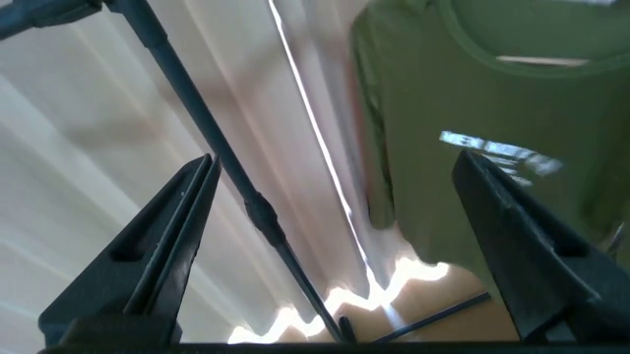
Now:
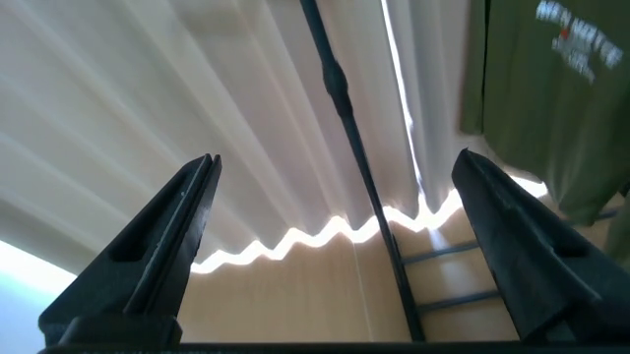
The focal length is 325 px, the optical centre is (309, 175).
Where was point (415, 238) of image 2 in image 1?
[371, 317]
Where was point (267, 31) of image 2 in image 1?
[182, 141]
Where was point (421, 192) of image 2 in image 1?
[369, 270]
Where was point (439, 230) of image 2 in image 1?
[392, 305]
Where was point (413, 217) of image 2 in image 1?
[366, 297]
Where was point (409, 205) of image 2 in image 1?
[358, 285]
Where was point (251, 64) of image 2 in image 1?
[168, 172]
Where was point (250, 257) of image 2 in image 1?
out of view
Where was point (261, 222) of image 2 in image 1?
[198, 326]
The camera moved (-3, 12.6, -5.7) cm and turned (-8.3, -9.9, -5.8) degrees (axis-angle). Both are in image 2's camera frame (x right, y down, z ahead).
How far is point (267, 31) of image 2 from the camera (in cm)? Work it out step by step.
Same point in image 1: (182, 141)
Lens distortion: small
With the camera's turn undone = (182, 141) rotated by (8.3, 9.9, 5.8) degrees = (247, 85)
Disparity in y = 85 - 31 = 54 px
Pixels from centre = 85 - 175 = -90 px
Depth = (focal length * move down - pixels from centre * move ahead) / disparity = (325 * 12.6 - (-90) * (-5.7)) / 54 = (4095 - 513) / 54 = 3582 / 54 = 66.3 cm
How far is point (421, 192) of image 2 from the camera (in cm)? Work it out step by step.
Same point in image 1: (369, 270)
Lens distortion: small
With the camera's turn undone = (369, 270) rotated by (8.3, 9.9, 5.8) degrees = (419, 232)
Disparity in y = 232 - 192 = 40 px
Pixels from centre = 232 - 175 = 57 px
Depth = (focal length * move down - pixels from centre * move ahead) / disparity = (325 * 12.6 - 57 * (-5.7)) / 40 = (4095 - (-324.9)) / 40 = 4419.9 / 40 = 110.5 cm
